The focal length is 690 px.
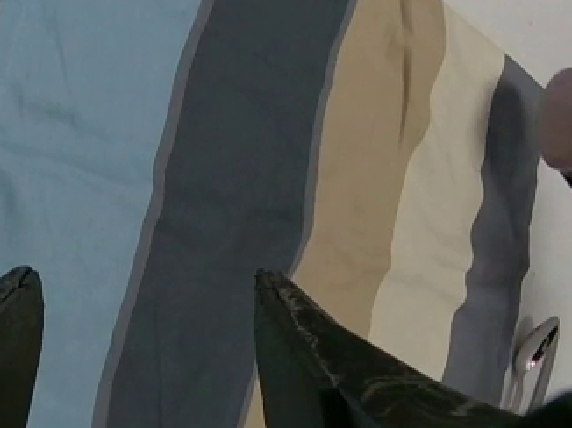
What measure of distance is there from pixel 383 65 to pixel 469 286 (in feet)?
0.715

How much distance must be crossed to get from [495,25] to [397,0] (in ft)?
0.545

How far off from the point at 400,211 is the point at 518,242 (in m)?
0.193

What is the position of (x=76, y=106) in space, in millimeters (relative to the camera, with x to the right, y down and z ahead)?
(-102, -53, 325)

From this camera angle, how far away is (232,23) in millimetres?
395

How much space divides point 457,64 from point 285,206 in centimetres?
22.8

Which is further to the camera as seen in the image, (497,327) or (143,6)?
(497,327)

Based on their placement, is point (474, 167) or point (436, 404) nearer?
point (436, 404)

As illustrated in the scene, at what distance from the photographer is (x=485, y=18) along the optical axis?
614 mm

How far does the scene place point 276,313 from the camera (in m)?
0.119

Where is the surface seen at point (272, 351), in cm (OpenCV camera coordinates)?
(-0.2, 2.3, 11.9)

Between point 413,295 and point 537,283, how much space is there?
22.2 centimetres

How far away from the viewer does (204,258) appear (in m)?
0.392

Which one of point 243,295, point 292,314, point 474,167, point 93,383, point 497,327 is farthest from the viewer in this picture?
point 497,327

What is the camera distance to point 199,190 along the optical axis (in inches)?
15.21

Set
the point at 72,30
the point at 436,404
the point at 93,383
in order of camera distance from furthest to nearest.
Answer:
the point at 93,383 → the point at 72,30 → the point at 436,404

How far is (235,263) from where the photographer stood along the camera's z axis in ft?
1.343

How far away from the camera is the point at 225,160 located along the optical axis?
0.399 metres

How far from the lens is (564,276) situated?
0.760 meters

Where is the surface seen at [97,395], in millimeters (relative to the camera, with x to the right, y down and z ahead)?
(-97, 94, 345)

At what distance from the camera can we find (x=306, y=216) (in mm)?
449

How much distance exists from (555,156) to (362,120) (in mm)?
183

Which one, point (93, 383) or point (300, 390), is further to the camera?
point (93, 383)
